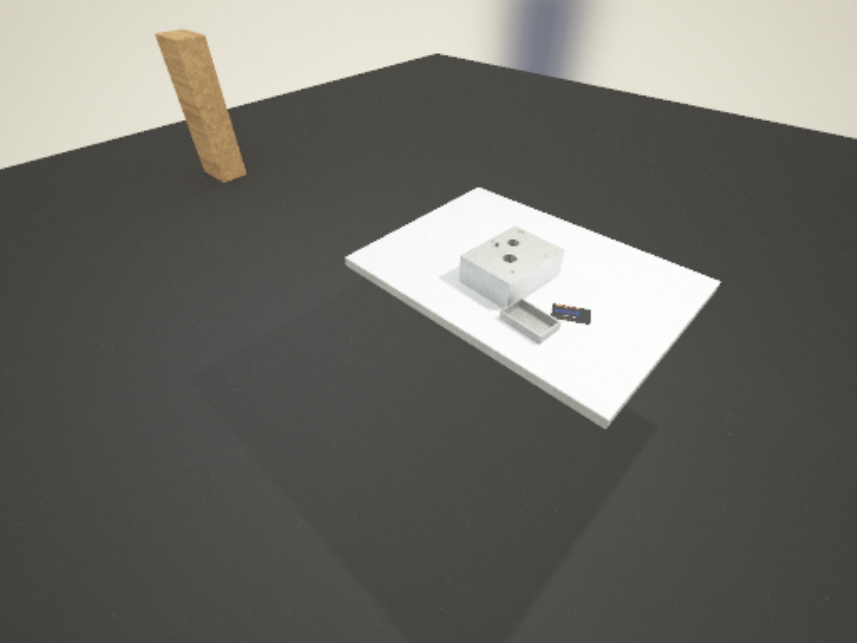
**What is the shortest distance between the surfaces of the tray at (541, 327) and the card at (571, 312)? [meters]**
0.016 m

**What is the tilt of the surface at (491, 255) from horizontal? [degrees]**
0 deg

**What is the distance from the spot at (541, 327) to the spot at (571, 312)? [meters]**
0.093 m

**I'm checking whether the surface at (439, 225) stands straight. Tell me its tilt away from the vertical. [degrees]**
90 deg

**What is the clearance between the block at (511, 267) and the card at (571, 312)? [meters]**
0.055 m

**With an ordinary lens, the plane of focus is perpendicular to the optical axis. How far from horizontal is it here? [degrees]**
48 deg

